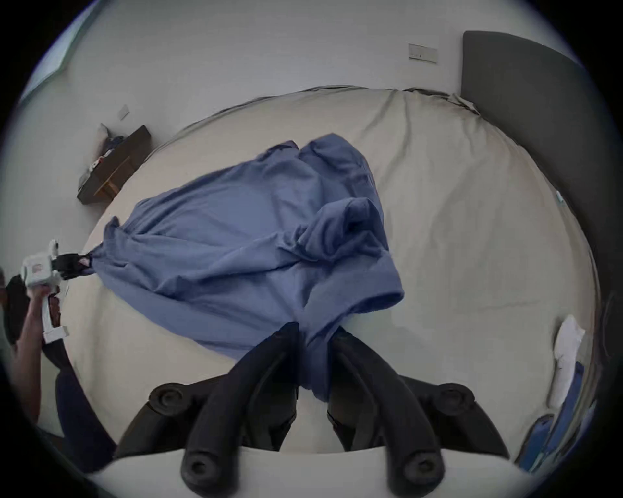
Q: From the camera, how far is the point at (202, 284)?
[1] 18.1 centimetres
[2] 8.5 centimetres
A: 1
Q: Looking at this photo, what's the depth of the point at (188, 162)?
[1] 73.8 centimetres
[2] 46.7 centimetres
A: 2
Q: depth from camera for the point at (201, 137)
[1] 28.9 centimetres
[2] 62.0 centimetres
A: 2
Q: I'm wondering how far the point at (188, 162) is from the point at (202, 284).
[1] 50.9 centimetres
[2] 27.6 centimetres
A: 1
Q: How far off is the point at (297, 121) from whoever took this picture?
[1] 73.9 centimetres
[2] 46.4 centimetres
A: 2
